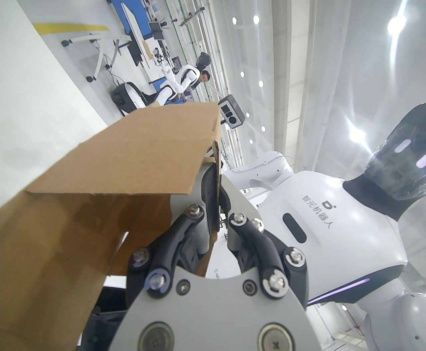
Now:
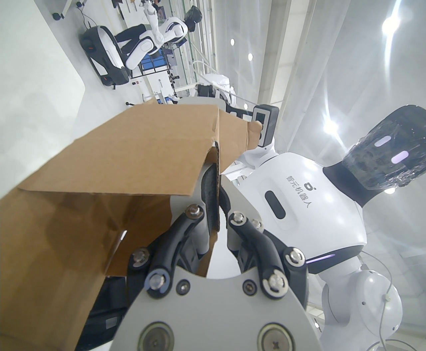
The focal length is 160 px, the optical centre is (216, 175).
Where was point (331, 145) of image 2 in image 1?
[361, 154]
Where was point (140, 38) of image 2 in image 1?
[161, 87]
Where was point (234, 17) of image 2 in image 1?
[241, 53]
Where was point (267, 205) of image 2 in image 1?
[286, 228]
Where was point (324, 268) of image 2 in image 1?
[361, 296]
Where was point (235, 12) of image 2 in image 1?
[241, 48]
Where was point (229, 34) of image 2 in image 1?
[239, 68]
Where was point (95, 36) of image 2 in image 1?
[123, 91]
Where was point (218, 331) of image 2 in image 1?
on the gripper
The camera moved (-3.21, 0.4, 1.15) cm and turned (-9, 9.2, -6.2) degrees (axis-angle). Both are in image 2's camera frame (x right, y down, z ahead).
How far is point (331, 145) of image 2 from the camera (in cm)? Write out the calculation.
In image 1: (361, 154)
Lens distortion: too large to triangulate
Estimated depth ≈ 409.7 cm
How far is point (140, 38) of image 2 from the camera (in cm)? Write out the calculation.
In image 1: (161, 87)
Lens distortion: too large to triangulate
Estimated depth ≈ 196.3 cm
